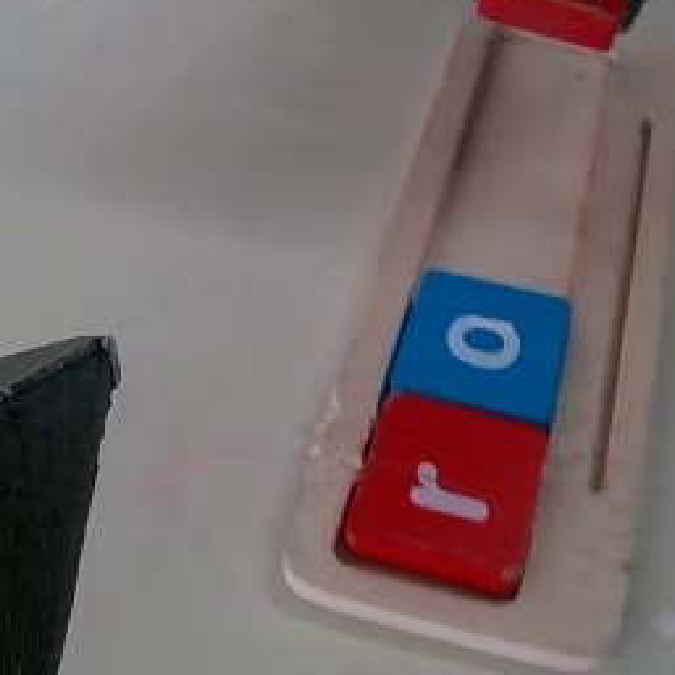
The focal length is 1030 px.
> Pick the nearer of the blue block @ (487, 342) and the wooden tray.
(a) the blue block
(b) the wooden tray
a
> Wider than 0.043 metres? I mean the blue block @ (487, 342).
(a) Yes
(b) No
b
